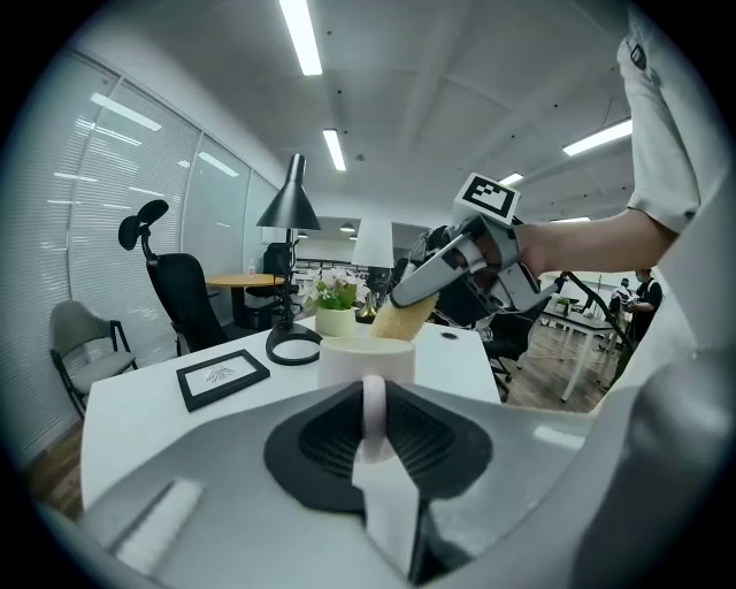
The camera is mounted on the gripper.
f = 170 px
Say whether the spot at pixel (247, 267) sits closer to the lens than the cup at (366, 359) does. No
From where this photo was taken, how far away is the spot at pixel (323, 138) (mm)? 2383 mm
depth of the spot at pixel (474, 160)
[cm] 240.3 cm
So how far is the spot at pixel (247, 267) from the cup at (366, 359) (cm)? 296.0 cm
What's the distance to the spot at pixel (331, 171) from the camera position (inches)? 135.6 in
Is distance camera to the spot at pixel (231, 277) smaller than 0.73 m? No
